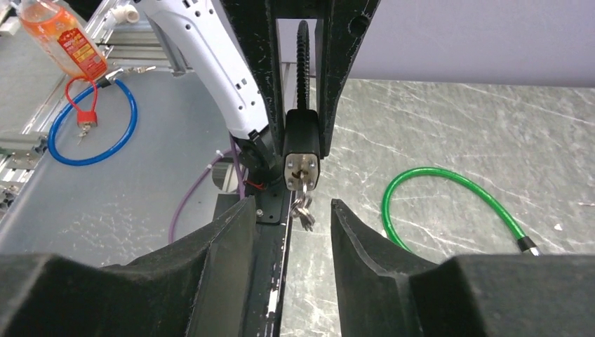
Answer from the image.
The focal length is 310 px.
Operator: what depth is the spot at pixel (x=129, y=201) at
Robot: The depth is 53.9 cm.
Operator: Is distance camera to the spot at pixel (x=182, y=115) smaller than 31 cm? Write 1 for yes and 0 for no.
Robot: 0
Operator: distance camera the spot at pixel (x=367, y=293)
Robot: Somewhere near 6.6 cm.
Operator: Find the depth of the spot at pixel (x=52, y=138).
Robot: I'd estimate 61.3 cm.
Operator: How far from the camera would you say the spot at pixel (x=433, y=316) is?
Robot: Roughly 4.1 cm.
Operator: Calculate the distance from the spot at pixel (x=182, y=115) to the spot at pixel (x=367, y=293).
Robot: Somewhere around 64.7 cm.
